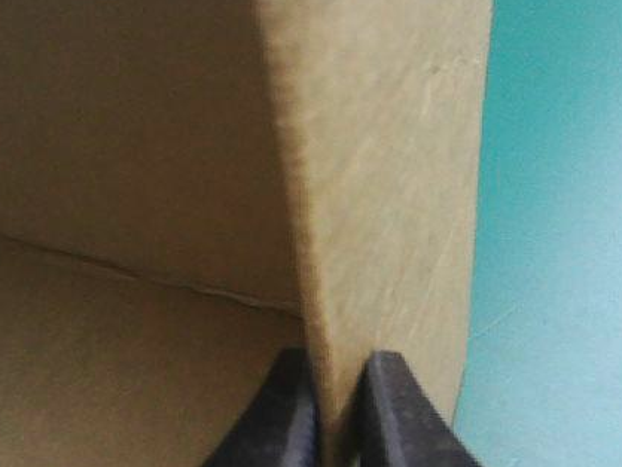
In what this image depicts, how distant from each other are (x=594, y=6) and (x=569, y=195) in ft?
0.465

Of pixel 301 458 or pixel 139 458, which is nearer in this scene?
pixel 301 458

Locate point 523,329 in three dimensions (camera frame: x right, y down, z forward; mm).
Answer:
(76, 34, 263)

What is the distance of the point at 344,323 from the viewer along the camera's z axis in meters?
0.098

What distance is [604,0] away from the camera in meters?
0.389

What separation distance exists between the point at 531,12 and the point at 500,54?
41mm

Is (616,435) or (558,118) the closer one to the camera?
(616,435)

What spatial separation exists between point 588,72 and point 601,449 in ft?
0.639

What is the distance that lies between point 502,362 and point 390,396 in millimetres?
166

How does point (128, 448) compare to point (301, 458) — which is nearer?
point (301, 458)

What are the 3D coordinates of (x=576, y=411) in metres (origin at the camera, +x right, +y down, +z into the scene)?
(0.086, 0.058, 0.241)

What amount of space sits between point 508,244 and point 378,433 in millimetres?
210

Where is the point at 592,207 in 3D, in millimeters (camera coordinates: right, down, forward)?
(115, -11, 297)

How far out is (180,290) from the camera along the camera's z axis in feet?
0.817

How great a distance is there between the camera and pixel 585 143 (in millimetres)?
321

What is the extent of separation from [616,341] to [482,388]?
5.1cm

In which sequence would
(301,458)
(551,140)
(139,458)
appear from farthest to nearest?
(551,140) > (139,458) > (301,458)

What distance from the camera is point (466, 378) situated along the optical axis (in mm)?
253

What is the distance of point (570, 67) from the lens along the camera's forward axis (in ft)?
1.167

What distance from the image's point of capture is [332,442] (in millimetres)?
103

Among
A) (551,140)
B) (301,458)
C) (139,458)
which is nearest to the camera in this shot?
(301,458)

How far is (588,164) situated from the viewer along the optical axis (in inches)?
12.29

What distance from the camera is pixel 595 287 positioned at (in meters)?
0.271
